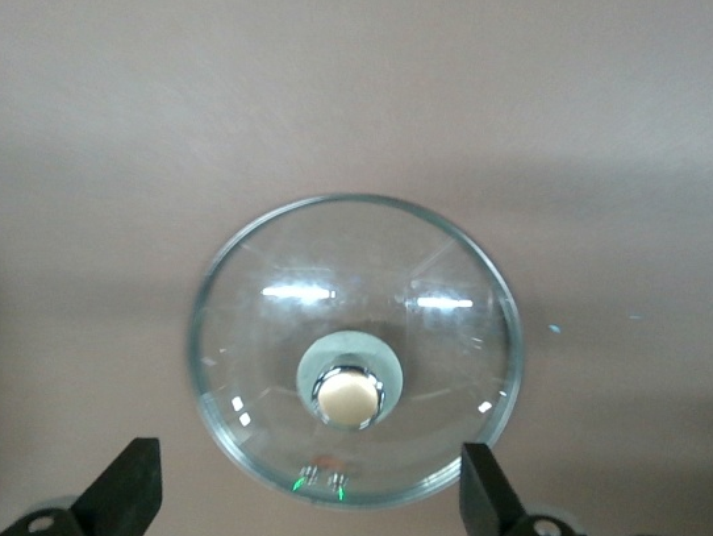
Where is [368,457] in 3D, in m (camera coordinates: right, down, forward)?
(0.009, 0.142, 0.380)

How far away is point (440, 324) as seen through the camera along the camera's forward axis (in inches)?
14.04

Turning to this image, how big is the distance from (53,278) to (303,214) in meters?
0.187

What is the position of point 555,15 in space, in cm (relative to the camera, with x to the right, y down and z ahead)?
(12.1, -15.4, 31.4)

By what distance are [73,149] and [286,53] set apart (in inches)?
6.21

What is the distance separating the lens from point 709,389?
36.2 cm

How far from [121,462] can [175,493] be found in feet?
0.994

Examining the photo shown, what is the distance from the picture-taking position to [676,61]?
31.8 centimetres

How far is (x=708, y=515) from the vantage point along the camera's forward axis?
38.3 centimetres

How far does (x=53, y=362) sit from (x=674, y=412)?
0.455 m

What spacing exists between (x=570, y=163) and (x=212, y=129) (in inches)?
9.20

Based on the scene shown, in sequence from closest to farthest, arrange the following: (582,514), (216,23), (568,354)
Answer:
(216,23), (568,354), (582,514)

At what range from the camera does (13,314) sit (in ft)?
1.194

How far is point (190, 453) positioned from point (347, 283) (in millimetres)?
182

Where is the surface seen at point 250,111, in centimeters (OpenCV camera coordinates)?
(-6.9, -10.2, 33.1)

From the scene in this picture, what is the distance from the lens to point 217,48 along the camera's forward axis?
323 millimetres

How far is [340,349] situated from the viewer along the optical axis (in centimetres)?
31.7

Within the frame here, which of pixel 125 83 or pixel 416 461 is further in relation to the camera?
pixel 416 461

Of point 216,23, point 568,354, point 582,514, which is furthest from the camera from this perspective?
point 582,514

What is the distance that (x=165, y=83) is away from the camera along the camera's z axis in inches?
12.92

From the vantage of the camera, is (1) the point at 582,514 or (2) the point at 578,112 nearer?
(2) the point at 578,112

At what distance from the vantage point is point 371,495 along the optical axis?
38.5 centimetres

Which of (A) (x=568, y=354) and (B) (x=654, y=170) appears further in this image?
(A) (x=568, y=354)
